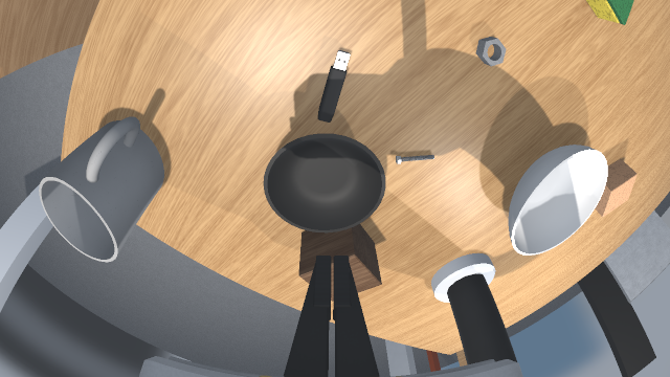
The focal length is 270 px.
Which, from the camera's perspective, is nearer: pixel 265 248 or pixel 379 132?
pixel 379 132

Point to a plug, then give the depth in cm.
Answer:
(333, 87), 16.5 cm

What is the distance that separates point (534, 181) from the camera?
0.181 metres

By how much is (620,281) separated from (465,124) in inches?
88.77

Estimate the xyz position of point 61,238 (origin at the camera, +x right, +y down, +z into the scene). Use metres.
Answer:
(-2.476, 0.450, 1.462)

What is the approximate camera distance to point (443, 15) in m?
0.144

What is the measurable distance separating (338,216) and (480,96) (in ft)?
0.510

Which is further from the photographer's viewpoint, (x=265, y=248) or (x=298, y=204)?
(x=265, y=248)

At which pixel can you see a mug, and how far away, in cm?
[106, 191], 13.4 cm

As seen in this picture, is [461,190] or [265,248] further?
[265,248]

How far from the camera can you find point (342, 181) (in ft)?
0.720

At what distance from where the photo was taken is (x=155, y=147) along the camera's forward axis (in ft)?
0.635

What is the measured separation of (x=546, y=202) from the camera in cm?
24.6

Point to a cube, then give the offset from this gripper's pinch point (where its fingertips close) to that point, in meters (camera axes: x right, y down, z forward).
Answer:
(342, 245), offset (0.008, 0.013, 0.100)

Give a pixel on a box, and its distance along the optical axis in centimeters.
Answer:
(617, 188), 19.7 centimeters

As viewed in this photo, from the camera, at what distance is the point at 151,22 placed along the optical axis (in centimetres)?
13.3

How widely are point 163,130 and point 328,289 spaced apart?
187 millimetres

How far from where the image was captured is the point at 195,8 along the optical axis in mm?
133

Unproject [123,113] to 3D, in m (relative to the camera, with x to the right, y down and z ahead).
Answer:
(-0.181, -0.064, 0.172)

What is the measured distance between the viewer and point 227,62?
0.160 meters

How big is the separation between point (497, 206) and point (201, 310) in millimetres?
2454

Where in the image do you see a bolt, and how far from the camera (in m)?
(413,158), 0.207 m

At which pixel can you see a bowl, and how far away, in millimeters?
(325, 182), 219 millimeters
